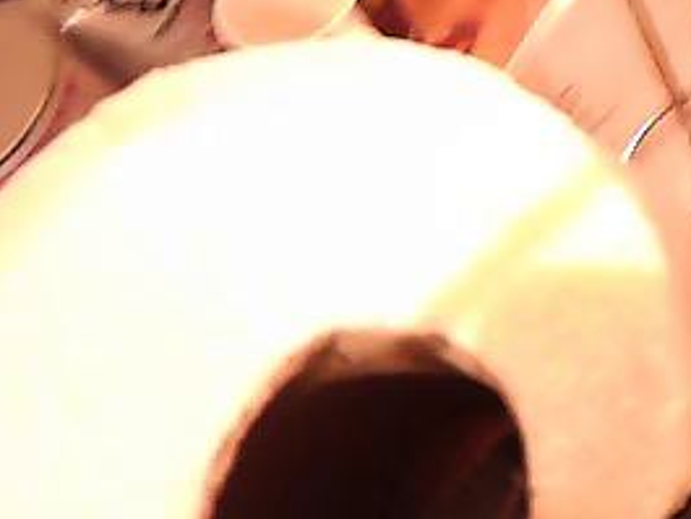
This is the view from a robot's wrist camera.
<question>What's the range from the camera to the spot at pixel (x=293, y=14)?</question>
<answer>approximately 577 millimetres</answer>
<question>What's the range from the camera to the spot at pixel (x=74, y=71)?</question>
<answer>approximately 579 millimetres</answer>
<question>What's the range from the camera to the spot at pixel (x=668, y=134)?</question>
<answer>approximately 527 millimetres</answer>
<question>What's the range from the camera to the spot at pixel (x=262, y=40)?</question>
<answer>approximately 575 millimetres</answer>
<question>What's the range from the camera to the spot at pixel (x=504, y=478)?</question>
<answer>approximately 116 millimetres</answer>
<question>What's the range from the camera to the spot at pixel (x=658, y=173)?</question>
<answer>approximately 521 millimetres</answer>
<question>Tell me if the spot at pixel (x=483, y=40) is nearer to the camera than 450 millimetres.</question>
<answer>no</answer>
<question>What's the 3D distance the spot at pixel (x=504, y=478) to the spot at pixel (x=262, y=40)?</question>
<answer>approximately 480 millimetres</answer>
